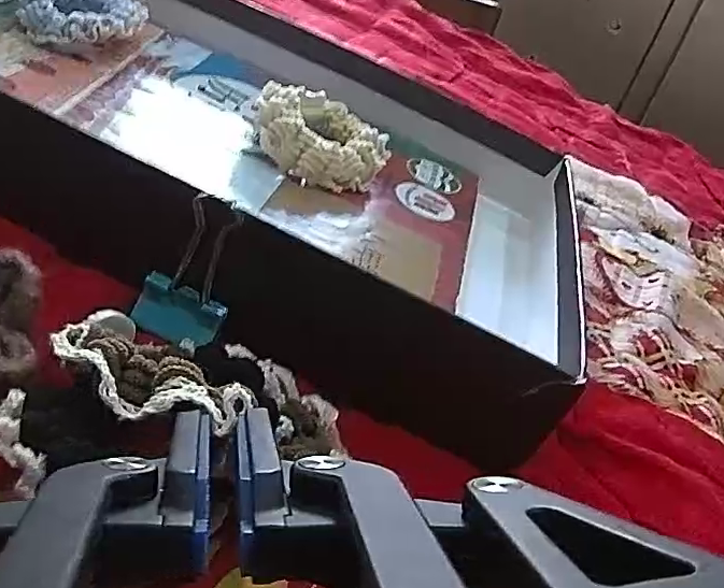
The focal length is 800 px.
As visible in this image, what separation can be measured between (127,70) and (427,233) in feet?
0.527

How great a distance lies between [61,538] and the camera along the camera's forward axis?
2.88 inches

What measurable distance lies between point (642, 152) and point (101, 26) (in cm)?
48.4

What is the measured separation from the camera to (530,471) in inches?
9.93

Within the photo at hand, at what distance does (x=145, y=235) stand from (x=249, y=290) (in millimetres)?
35

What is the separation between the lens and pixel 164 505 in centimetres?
9.4

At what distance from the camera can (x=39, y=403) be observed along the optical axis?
156 millimetres

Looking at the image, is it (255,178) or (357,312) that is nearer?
(357,312)

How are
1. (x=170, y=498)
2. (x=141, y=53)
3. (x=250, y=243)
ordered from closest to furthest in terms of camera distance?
(x=170, y=498), (x=250, y=243), (x=141, y=53)

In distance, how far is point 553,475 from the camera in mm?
255

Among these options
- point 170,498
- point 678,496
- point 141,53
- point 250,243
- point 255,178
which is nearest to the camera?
point 170,498

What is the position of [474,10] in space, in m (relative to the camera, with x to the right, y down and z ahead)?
(0.140, -0.328, 0.895)

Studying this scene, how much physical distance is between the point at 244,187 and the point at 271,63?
0.131 metres

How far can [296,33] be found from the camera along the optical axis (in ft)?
1.350

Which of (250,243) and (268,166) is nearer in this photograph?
(250,243)

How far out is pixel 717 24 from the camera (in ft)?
4.570

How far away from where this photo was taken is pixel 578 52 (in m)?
1.487

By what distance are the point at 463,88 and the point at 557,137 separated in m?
0.080

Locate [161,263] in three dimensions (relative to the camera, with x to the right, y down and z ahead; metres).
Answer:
(-0.059, -0.009, 0.234)

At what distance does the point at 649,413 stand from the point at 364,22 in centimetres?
42.2

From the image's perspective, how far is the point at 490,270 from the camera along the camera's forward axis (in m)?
0.340

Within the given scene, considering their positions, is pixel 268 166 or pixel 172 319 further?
pixel 268 166

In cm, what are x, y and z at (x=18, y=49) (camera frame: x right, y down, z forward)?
(-15.5, -11.2, 33.1)
